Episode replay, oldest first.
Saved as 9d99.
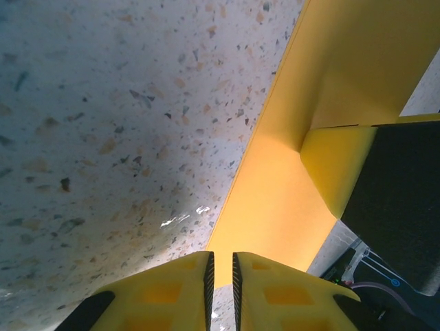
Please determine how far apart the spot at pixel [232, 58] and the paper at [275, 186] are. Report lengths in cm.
Around 7.5 cm.
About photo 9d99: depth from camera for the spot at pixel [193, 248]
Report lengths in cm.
Around 10.9 cm.
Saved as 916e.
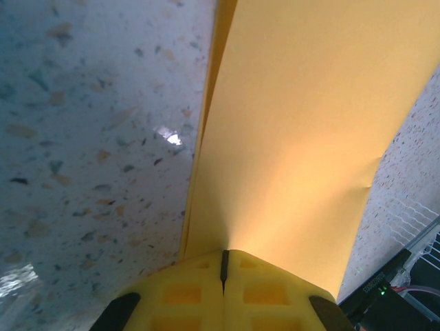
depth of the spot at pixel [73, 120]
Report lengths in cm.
Around 4.3 cm.
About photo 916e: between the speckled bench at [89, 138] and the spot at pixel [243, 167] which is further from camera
The spot at pixel [243, 167].
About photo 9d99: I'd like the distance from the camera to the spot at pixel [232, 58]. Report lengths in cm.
Around 7.7 cm.
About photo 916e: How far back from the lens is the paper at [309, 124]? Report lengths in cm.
Around 8.2 cm.
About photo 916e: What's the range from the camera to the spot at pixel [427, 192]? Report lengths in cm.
Around 27.1 cm.
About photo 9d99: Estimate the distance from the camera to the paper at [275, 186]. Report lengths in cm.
Around 13.5 cm.
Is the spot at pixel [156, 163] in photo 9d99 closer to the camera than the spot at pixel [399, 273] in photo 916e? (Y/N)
Y.
